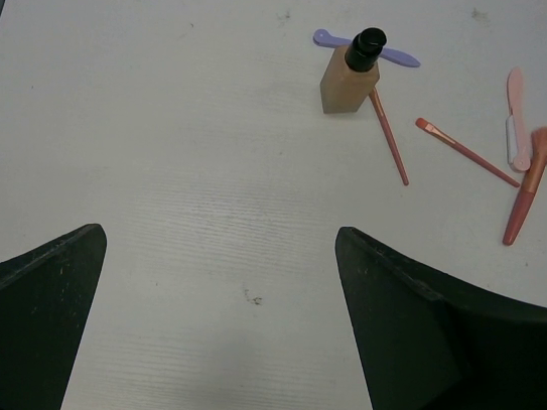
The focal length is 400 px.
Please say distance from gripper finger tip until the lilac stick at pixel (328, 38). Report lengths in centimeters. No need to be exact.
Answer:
That's about 30 cm.
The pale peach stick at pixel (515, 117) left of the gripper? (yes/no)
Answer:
No
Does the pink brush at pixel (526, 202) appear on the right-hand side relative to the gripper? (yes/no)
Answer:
Yes
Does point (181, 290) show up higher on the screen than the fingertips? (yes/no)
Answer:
No.
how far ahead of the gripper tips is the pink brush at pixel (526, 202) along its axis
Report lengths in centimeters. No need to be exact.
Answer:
It's 12 cm.
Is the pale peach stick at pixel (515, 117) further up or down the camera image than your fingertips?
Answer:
The pale peach stick at pixel (515, 117) is further up in the camera image.
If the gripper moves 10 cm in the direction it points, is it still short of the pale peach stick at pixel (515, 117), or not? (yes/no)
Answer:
Yes
